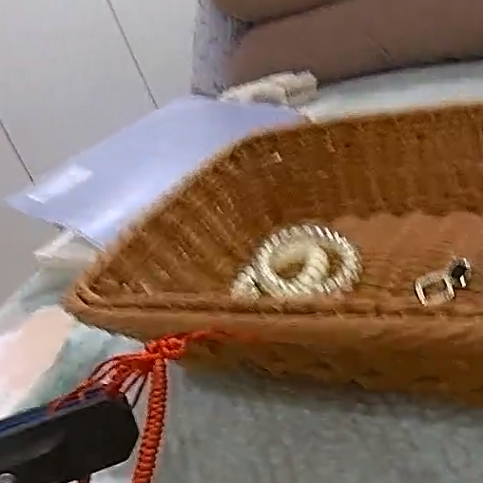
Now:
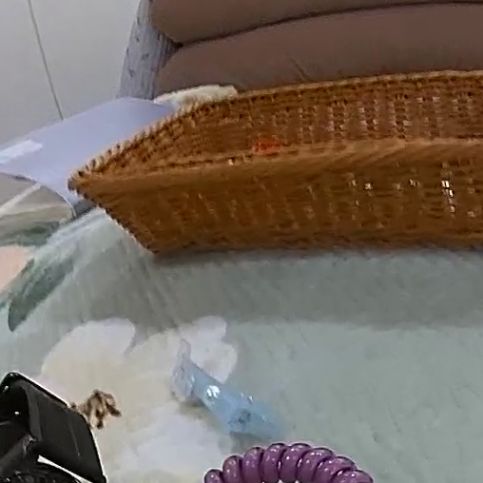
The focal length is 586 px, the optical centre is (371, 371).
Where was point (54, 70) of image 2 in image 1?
[135, 44]
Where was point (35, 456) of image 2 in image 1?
moved
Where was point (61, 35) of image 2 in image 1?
[138, 8]
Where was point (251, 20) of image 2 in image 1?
out of view
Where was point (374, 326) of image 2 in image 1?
out of view
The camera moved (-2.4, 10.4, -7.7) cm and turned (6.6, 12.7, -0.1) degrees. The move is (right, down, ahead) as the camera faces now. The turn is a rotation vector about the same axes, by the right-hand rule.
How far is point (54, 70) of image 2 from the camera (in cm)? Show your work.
Same point in image 1: (135, 44)
Lens distortion: too large to triangulate
Depth ~ 123.0 cm
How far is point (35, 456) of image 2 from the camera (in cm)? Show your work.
Same point in image 1: it moved, so can't triangulate
Depth ~ 13.2 cm
